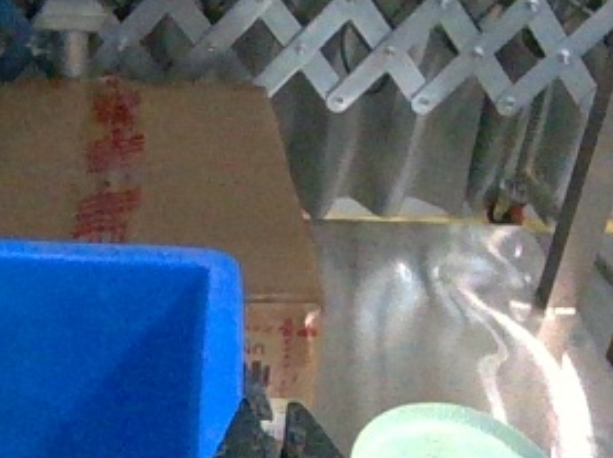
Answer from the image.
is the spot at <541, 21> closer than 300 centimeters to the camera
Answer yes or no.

yes

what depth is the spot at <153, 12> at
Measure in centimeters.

around 105.6 centimeters

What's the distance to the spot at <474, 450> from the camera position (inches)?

around 33.5 inches

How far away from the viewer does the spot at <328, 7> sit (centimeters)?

around 107.3 centimeters

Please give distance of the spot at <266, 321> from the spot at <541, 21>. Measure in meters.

around 0.576 meters

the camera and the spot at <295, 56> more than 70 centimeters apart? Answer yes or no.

yes

